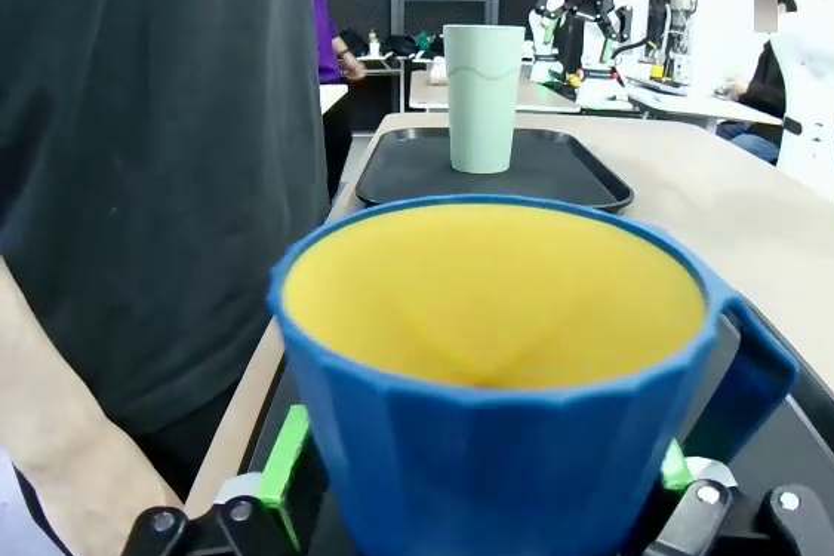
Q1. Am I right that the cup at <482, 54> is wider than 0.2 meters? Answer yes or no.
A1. no

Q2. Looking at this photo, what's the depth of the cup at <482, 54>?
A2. 0.515 meters

